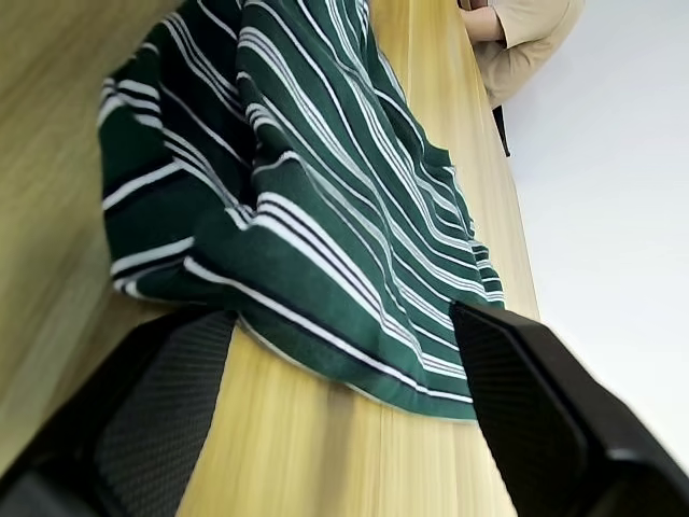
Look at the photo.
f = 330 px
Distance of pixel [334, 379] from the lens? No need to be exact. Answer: Around 14 cm.
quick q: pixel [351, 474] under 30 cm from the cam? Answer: Yes.
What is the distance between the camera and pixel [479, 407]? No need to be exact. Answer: About 8 cm from the camera.
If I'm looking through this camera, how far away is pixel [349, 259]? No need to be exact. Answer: 13 cm.
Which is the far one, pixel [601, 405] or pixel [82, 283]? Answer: Pixel [82, 283] is farther.
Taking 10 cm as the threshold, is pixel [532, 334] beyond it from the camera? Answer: No.
